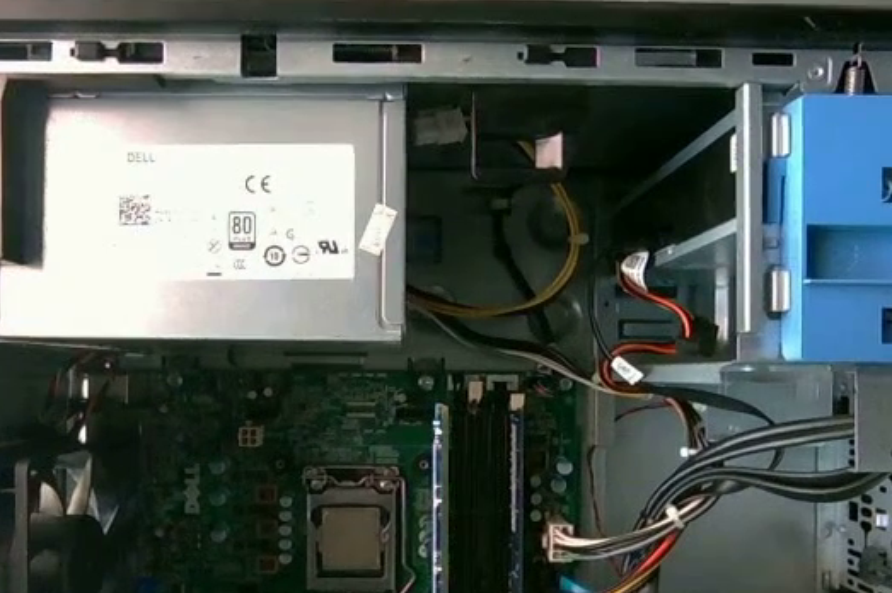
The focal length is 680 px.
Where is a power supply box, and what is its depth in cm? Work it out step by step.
Pixel: (219, 213)
Endpoints: (42, 213), (404, 216)
Span in pixels = sqrt((404 - 42)**2 + (216 - 213)**2) = 362 px
Physical span ~ 11.4 cm
Distance from the camera = focal length * physical span / span in pixels = 680 * 11.4 / 362 = 21.4 cm
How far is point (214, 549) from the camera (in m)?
0.355
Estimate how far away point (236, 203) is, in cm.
21.3
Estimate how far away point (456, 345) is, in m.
0.362
